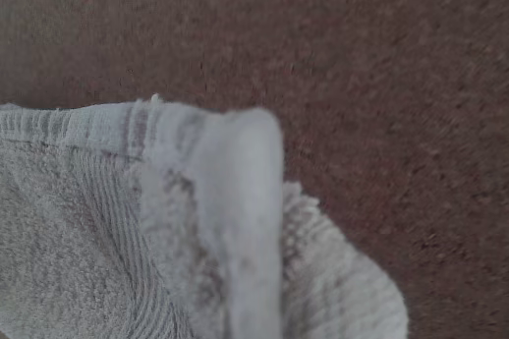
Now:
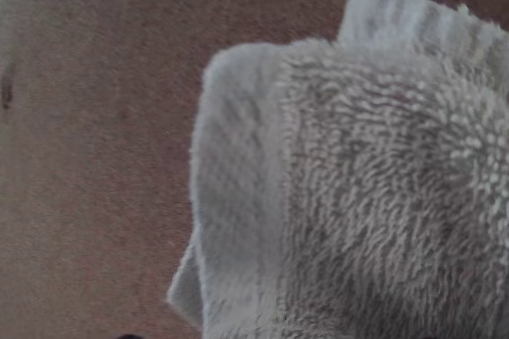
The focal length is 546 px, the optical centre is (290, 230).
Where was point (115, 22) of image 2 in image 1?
out of view
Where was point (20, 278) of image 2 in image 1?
out of view
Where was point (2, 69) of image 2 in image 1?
out of view
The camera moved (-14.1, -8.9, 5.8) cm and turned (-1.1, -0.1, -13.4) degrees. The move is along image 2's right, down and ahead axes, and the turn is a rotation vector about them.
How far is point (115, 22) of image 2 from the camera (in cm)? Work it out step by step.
In image 1: out of view, so can't triangulate
Depth ≈ 18.0 cm
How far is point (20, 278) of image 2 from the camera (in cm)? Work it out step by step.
In image 1: out of view, so can't triangulate
Depth ≈ 24.8 cm
